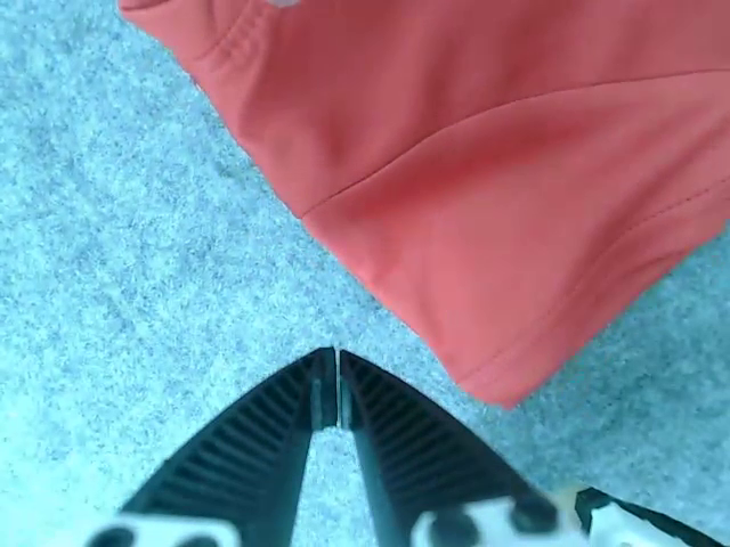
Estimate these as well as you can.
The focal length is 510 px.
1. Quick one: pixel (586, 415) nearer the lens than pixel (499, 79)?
No.
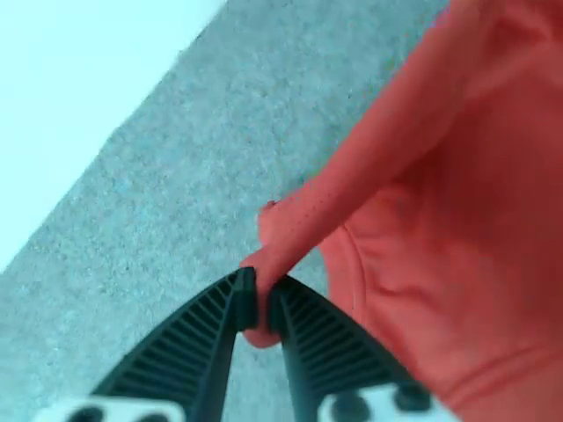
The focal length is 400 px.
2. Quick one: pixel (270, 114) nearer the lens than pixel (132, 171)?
Yes.
